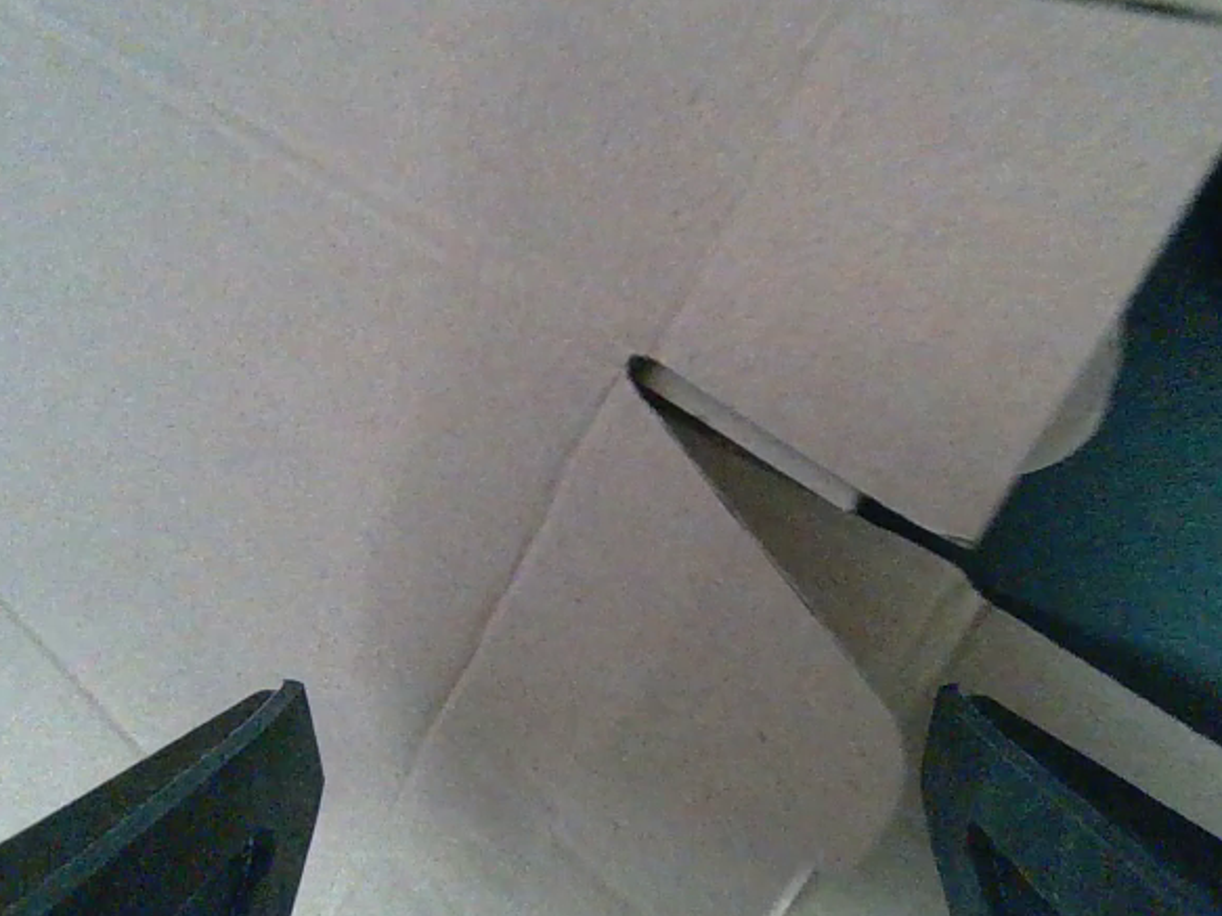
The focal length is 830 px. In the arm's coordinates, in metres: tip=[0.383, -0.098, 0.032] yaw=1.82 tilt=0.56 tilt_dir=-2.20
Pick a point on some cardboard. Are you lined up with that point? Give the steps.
Cardboard: at (975, 179)
Spot straight below the gripper: (622, 736)
Gap right in the image: about 0.038 m
Gap up in the image: about 0.063 m
Image right, in the arm's axes = (cos(yaw), sin(yaw)) = (cos(1.82), sin(1.82)) = (-0.247, 0.969)
Image up, in the arm's axes = (-sin(yaw), cos(yaw)) = (-0.969, -0.247)
Move = gap right * image right + gap up * image up = 0.038 * (-0.247, 0.969) + 0.063 * (-0.969, -0.247) = (-0.070, 0.021) m
New position = tip + move = (0.383, -0.098) + (-0.070, 0.021) = (0.313, -0.077) m
Length of the move = sqrt((-0.070)^2 + 0.021^2) = 0.073 m
Lined up (within 0.02 m)? 0.073 >= 0.02, so no
